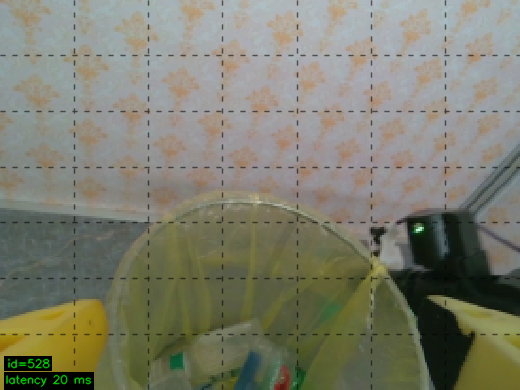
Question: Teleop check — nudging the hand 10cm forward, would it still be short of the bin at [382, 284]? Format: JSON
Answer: {"answer": true}

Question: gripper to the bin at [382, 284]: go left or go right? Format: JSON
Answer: {"answer": "right"}

